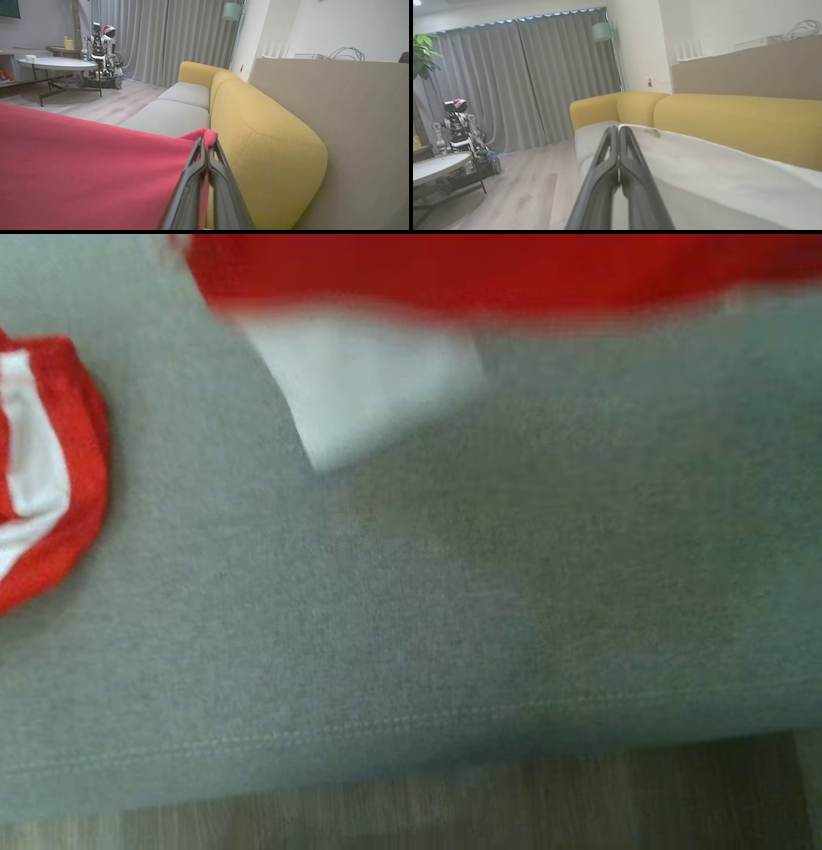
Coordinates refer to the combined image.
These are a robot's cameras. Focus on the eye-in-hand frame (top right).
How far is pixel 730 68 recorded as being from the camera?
1.10 m

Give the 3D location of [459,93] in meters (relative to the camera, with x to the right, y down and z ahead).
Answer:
(-2.409, -0.319, 3.126)

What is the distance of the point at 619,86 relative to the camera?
3.68m

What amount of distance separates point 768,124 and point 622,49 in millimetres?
2734

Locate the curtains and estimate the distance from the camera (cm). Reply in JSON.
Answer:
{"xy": [522, 80], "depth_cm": 333.0}

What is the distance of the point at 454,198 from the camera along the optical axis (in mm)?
2101

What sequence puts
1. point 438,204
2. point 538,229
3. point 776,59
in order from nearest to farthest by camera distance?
point 776,59, point 538,229, point 438,204

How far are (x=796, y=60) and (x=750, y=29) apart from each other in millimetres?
606

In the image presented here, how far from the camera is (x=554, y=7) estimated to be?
3064 millimetres

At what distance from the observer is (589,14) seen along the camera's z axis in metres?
3.38

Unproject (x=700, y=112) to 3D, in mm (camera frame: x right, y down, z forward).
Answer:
(404, -11, 1028)

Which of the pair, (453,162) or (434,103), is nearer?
(453,162)

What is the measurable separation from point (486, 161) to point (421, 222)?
864mm

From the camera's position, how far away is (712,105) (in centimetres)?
96.7

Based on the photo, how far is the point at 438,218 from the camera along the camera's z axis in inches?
71.59

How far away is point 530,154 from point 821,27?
3.38 meters

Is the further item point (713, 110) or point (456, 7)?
point (456, 7)

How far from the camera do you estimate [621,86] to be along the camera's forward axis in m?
3.66
